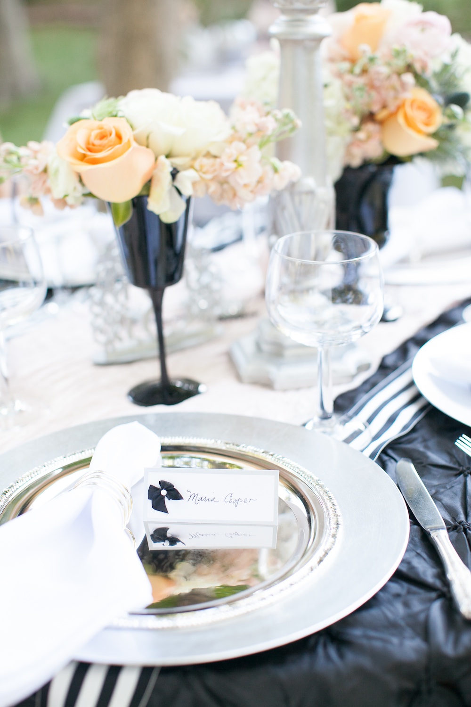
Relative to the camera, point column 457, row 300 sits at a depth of 106.9 cm.
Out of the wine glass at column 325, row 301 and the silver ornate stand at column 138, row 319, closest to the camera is the wine glass.
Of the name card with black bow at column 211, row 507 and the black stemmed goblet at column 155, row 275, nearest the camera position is the name card with black bow.
